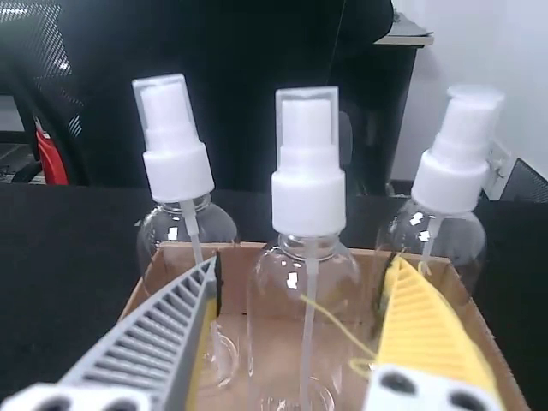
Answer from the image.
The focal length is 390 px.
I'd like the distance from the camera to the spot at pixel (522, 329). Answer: ~0.234 m
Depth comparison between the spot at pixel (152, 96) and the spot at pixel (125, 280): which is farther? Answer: The spot at pixel (125, 280)
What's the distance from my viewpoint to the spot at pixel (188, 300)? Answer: ~0.099 m
